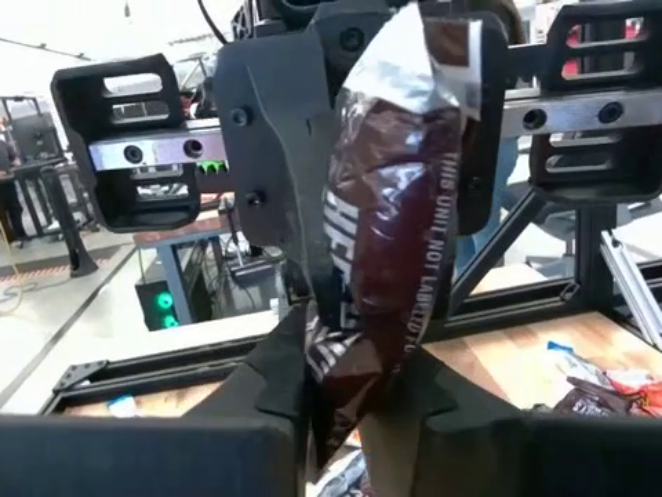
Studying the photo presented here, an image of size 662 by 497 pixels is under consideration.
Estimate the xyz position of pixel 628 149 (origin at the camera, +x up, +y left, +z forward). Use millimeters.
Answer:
(31, -92, 146)

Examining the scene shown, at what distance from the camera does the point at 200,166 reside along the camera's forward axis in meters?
0.150

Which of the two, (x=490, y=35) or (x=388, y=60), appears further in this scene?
(x=490, y=35)

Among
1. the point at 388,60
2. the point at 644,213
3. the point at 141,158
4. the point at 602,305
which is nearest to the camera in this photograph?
the point at 388,60

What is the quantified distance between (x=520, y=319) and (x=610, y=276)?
121mm

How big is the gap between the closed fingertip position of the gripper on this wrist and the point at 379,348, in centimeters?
4.0

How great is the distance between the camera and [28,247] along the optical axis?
4.846 meters

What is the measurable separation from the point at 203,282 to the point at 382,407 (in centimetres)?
240.4

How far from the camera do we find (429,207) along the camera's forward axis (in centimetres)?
6.2

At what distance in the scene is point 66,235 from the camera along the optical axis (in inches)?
157.54

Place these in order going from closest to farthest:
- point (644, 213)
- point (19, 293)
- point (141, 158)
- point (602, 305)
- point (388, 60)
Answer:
point (388, 60)
point (141, 158)
point (602, 305)
point (644, 213)
point (19, 293)

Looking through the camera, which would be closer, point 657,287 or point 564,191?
point 564,191

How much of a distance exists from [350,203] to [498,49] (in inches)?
2.90

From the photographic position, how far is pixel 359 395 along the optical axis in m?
0.074

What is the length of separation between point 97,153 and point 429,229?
12.1 centimetres

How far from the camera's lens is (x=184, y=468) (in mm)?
34

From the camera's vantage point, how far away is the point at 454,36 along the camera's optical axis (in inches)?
2.54

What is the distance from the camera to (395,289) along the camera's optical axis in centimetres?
6.6

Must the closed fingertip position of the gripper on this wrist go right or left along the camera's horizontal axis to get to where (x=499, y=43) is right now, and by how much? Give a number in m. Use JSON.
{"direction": "right", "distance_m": 0.040}

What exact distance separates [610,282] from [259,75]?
2.050 ft

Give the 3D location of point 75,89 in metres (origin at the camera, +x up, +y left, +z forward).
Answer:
(0.050, 0.080, 0.133)

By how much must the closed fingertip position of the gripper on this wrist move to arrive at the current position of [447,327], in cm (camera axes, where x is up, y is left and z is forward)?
(-8.6, -15.3, 50.0)

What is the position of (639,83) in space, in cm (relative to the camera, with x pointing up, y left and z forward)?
(4.7, -8.7, 13.4)

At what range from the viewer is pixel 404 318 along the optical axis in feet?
0.224

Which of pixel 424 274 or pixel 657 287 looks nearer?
pixel 424 274

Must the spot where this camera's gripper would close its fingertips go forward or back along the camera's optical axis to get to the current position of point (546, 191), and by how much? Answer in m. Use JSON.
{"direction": "forward", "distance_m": 0.039}

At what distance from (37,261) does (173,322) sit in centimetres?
350.7
